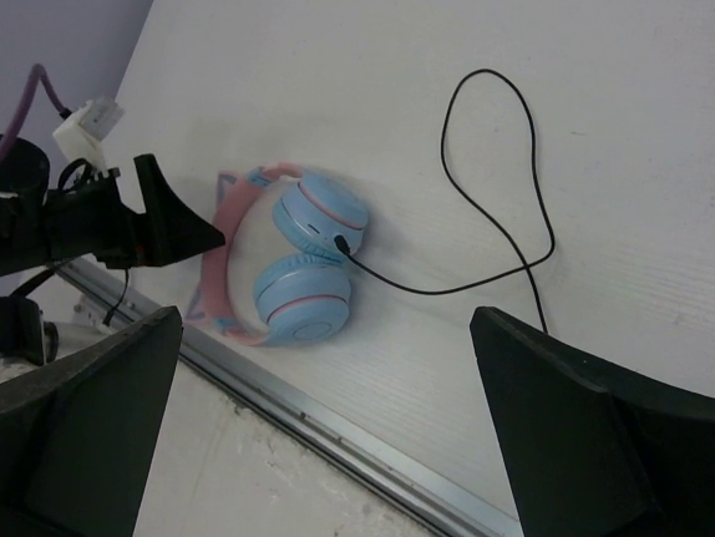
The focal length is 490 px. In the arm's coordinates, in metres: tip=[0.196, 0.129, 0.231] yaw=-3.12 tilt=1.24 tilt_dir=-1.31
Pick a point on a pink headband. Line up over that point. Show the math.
Pink headband: pixel (238, 193)
Spot straight below the gripper: (528, 365)
Offset right in the picture ≈ -0.266 m
Offset up in the picture ≈ 0.191 m
Picture right, in the arm's axes = (cos(yaw), sin(yaw)) = (cos(-3.12), sin(-3.12)) = (-1.000, -0.022)
Picture up, in the arm's axes = (-sin(yaw), cos(yaw)) = (0.022, -1.000)
Move = offset right · picture right + offset up · picture up = -0.266 · (-1.000, -0.022) + 0.191 · (0.022, -1.000) = (0.270, -0.185) m
Goal = tip + move = (0.196, 0.129) + (0.270, -0.185) = (0.466, -0.056) m
Length of the move = √(0.270² + (-0.185)²) = 0.327 m
Lined up already (within 0.02 m)? 0.327 ≥ 0.02, so no
